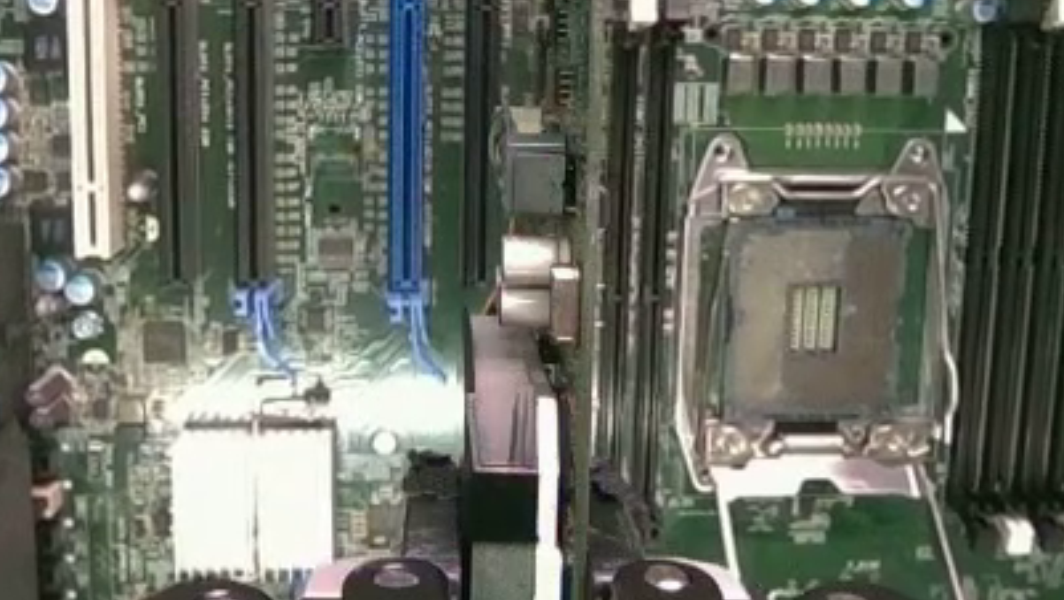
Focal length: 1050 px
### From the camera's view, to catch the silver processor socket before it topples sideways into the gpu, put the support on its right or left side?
Left.

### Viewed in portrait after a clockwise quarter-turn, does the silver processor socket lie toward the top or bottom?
Bottom.

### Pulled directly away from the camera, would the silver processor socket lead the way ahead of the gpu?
Yes.

